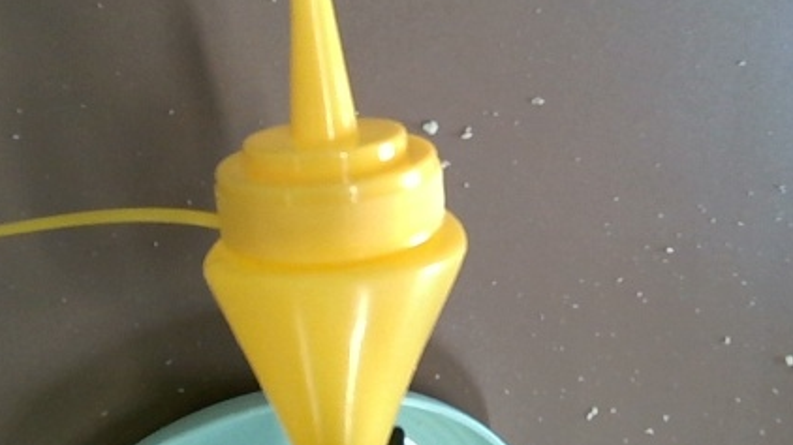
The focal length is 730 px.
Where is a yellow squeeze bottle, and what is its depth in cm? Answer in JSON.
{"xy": [331, 267], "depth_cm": 11.8}
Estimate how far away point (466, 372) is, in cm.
28.6
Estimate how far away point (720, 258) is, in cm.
30.5
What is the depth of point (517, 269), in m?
0.272
